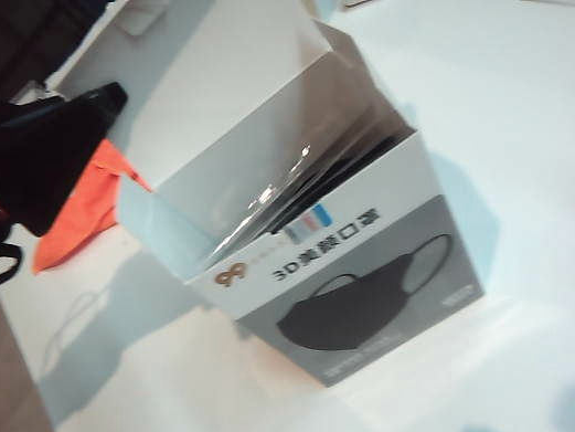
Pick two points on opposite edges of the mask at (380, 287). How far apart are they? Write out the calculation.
Physical size ≈ 10.0 cm
Endpoints: (299, 344), (451, 238)
Size in pixels = √((451 − 299)² + (344 − 238)²) = 185 px
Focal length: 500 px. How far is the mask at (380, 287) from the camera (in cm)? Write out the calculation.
Depth = focal length × physical size / size in pixels = 500 × 10.0 / 185 = 27.0 cm
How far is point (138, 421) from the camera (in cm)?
43.3
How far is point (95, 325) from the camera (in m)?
0.52
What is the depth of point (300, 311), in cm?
26.6
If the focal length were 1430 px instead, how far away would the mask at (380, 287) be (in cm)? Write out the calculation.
Depth = focal length × physical size / size in pixels = 1430 × 10.0 / 185 = 77.3 cm
